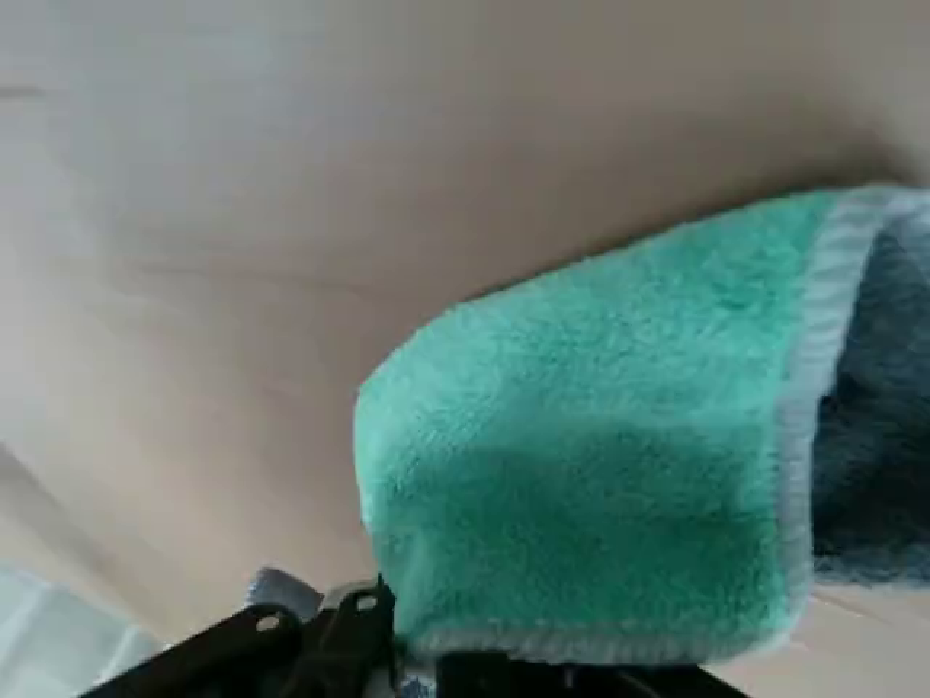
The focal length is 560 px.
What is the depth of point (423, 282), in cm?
12.5
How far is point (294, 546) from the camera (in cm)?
27.1
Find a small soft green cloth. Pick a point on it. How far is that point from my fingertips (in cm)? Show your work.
Where the fingertips would meet: at (436, 548), depth ≈ 15.6 cm
Small soft green cloth: at (583, 447), depth ≈ 10.1 cm
Forward = object depth - fingertip depth = 10.1 - 15.6 = -5.5 cm
Right of the fingertips ≈ 2.9 cm
Down from the fingertips ≈ -3.7 cm
Straight-line distance = sqrt(forward^2 + right^2 + down^2) = sqrt((-5.5)^2 + 2.9^2 + (-3.7)^2) = 7.2 cm
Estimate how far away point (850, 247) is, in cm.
7.8
